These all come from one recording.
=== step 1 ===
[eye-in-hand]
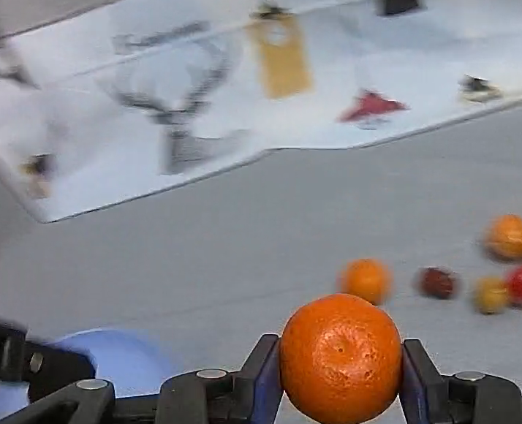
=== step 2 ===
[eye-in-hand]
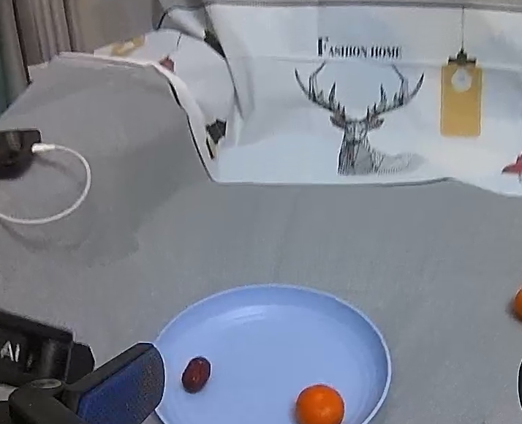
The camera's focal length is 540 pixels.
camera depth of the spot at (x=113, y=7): 90.0 centimetres
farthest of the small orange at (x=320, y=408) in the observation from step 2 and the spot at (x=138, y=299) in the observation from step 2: the spot at (x=138, y=299) in the observation from step 2
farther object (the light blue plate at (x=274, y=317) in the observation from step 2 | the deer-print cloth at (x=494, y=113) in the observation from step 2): the deer-print cloth
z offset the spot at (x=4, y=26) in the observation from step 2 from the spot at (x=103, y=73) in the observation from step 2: 27.5 centimetres
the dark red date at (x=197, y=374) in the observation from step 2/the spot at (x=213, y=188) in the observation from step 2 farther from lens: the spot at (x=213, y=188) in the observation from step 2
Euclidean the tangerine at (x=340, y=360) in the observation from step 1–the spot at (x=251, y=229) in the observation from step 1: 42.5 centimetres
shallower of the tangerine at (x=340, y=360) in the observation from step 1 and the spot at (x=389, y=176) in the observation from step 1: the tangerine at (x=340, y=360) in the observation from step 1
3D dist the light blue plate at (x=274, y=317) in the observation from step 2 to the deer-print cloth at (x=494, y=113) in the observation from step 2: 46.9 centimetres
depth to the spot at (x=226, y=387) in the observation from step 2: 42.7 centimetres
